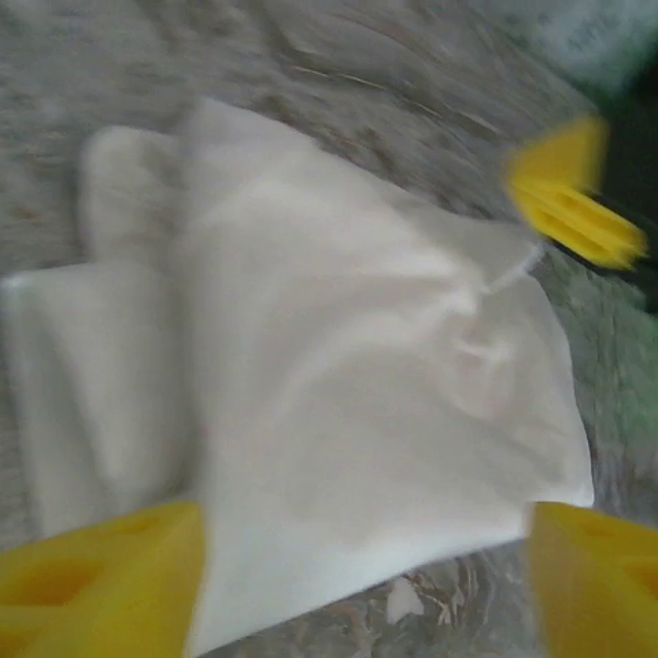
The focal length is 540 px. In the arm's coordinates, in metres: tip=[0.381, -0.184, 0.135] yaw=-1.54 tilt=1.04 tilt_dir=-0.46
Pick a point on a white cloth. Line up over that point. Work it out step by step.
White cloth: pixel (365, 362)
Going straight down, the gripper lands at: (146, 549)
Error right in the image: about 0.062 m
Error up in the image: about 0.069 m
Image right, in the arm's axes = (cos(yaw), sin(yaw)) = (cos(-1.54), sin(-1.54)) = (0.031, -1.000)
Image up, in the arm's axes = (-sin(yaw), cos(yaw)) = (1.000, 0.031)
Move = error right * image right + error up * image up = 0.062 * (0.031, -1.000) + 0.069 * (1.000, 0.031) = (0.071, -0.060) m
Target = tip + move = (0.381, -0.184) + (0.071, -0.060) = (0.452, -0.244) m
Distance to move = sqrt(0.071^2 + (-0.060)^2) = 0.093 m
Already lined up (within 0.02 m)? 0.093 >= 0.02, so no
